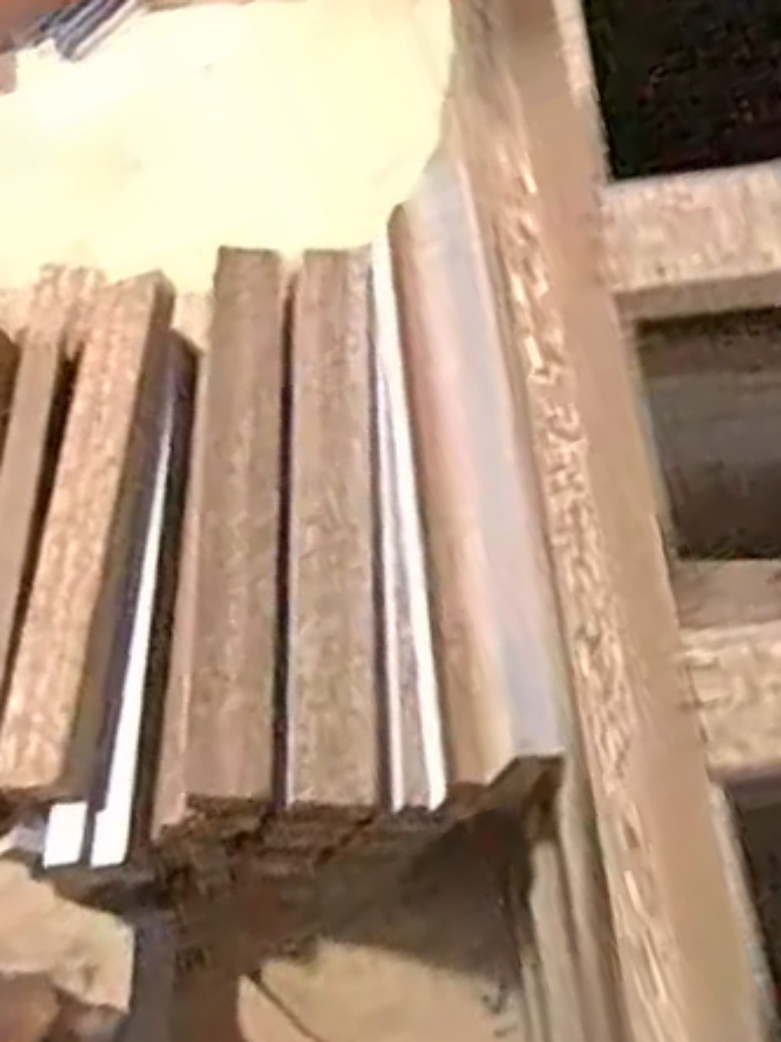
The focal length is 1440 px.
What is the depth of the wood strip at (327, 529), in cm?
70.7
